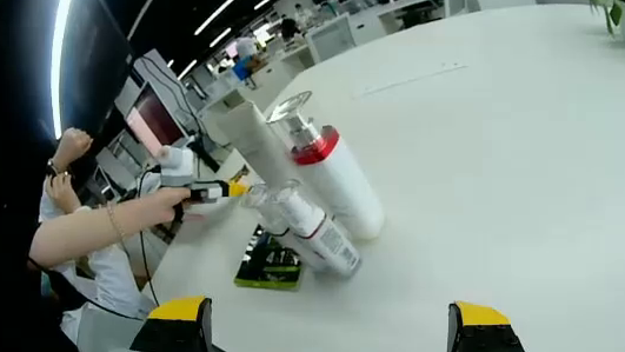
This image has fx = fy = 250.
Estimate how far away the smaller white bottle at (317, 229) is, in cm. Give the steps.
True size ≈ 3.1 cm
Opposite edges: (303, 242), (330, 218)
Size in the image = sqrt((330 - 303)^2 + (242 - 218)^2) = 36 px
Distance from the camera = focal length * true size / size in the image = 250 * 3.1 / 36 = 21.5 cm
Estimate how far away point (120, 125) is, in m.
3.812
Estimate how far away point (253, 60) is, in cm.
271.6
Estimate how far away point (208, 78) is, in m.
4.694
